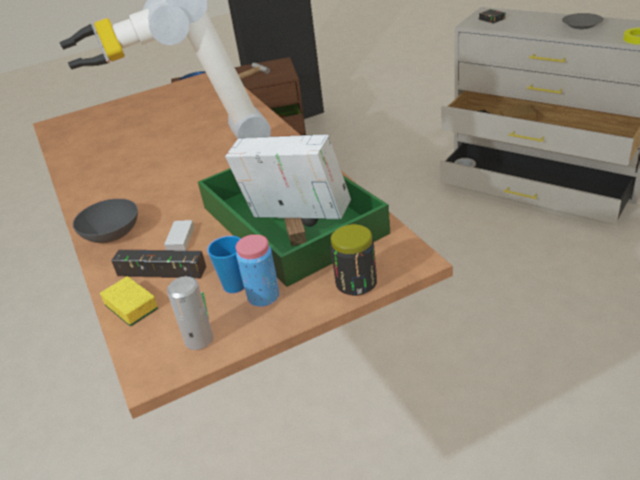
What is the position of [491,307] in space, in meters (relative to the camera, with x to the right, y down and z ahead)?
(0.626, 0.247, 2.372)

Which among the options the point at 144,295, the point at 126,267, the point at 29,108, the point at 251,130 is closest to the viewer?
the point at 144,295

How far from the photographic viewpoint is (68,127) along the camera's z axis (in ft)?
6.60

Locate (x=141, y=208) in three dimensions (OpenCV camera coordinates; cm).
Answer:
(-43.3, -7.6, 157.6)

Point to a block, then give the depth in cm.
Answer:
[295, 231], 136.2 cm

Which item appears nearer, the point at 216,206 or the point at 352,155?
the point at 216,206

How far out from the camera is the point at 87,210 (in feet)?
4.96

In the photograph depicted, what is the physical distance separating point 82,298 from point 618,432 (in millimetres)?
2045

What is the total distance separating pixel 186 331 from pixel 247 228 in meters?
0.28

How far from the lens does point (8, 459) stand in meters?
2.08

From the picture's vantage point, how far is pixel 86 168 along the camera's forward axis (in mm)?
1778

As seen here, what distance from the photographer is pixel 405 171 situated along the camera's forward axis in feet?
10.50

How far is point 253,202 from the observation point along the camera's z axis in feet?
4.55

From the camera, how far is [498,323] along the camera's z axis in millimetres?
2303

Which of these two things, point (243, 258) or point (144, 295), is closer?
point (243, 258)

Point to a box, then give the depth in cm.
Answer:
[290,177], 129.2 cm

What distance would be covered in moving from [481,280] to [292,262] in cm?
141.8

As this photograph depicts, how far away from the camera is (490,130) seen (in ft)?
9.06

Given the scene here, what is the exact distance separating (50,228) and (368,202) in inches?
89.42
